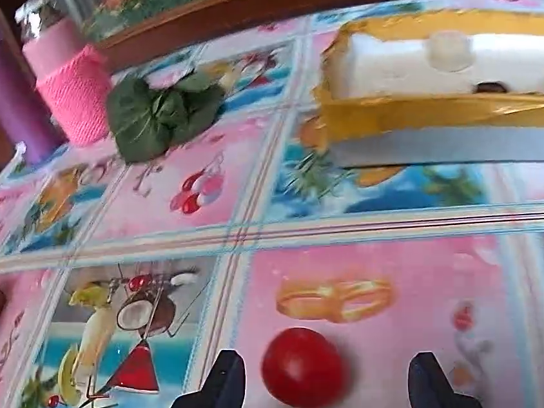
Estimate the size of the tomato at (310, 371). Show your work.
Real size ~ 3.2 cm
Opposite edges: (265, 353), (345, 386)
Apparent size = sqrt((345 - 265)**2 + (386 - 353)**2) = 87 px
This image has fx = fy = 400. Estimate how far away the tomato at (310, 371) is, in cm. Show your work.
Distance = focal length * real size / apparent size = 400 * 3.2 / 87 = 14.7 cm
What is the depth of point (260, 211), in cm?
22.8
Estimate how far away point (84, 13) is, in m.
1.045
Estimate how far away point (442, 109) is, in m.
0.187
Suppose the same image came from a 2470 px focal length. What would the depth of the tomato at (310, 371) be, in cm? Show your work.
Distance = focal length * real size / apparent size = 2470 * 3.2 / 87 = 90.9 cm
